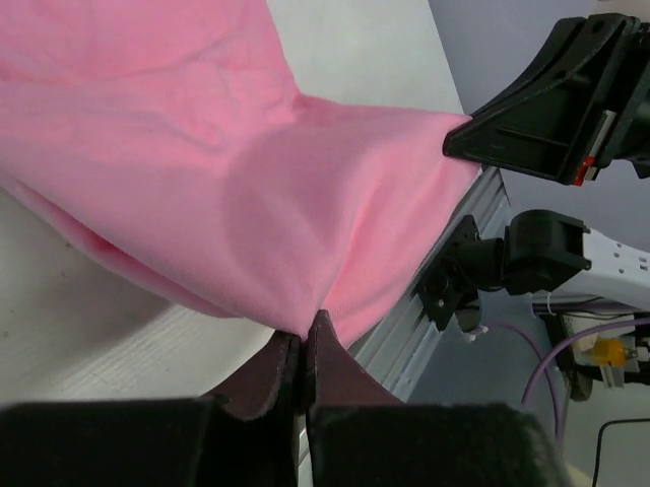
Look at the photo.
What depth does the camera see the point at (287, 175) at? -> around 218 mm
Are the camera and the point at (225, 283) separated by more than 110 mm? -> yes
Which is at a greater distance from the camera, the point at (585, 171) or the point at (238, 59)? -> the point at (238, 59)
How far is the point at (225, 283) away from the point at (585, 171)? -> around 237 mm
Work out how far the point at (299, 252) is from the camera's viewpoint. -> around 162 mm
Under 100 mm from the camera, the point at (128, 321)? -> no
